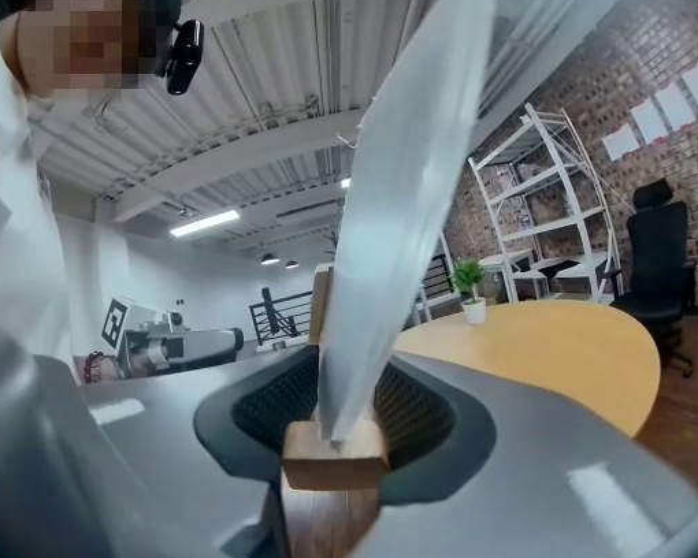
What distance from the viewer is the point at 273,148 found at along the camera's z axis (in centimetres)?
189.8

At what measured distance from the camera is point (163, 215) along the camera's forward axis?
2.811 meters

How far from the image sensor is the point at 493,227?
2574 mm

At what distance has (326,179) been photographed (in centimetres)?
356.1

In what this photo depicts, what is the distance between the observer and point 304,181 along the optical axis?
134.37 inches

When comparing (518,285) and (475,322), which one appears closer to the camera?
(475,322)

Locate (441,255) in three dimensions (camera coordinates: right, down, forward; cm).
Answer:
(195.6, -47.4, 411.1)

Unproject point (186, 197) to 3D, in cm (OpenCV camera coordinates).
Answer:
(-266.7, -124.7, 267.1)

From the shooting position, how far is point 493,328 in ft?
2.345

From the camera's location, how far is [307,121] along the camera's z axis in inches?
74.10

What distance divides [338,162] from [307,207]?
4.186ft

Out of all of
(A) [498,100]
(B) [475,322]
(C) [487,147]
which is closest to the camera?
(B) [475,322]

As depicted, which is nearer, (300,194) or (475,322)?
(475,322)

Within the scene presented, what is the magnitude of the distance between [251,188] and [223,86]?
206.0cm

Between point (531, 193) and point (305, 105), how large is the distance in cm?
269.9

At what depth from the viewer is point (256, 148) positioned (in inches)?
74.39

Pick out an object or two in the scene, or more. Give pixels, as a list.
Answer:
- small wooden block (334, 457)

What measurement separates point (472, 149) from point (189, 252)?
5.874 meters
